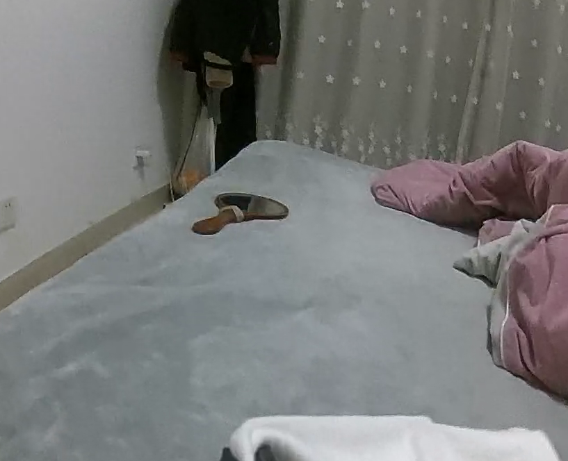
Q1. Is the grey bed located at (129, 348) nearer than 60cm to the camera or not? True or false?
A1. true

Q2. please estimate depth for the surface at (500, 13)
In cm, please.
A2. 210.3cm

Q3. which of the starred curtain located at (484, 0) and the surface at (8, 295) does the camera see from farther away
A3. the starred curtain located at (484, 0)

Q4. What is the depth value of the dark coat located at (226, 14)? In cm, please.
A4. 206.9cm

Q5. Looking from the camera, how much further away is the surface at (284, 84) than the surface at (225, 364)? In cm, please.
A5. 198.1cm

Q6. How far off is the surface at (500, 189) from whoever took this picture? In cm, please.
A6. 92.3cm

